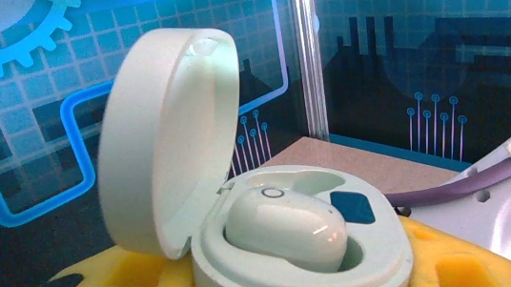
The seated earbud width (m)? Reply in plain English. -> 0.012m or so.
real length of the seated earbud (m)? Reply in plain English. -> It's about 0.020m long.
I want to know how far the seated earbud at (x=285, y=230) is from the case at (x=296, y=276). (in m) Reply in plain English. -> It's about 0.008m.
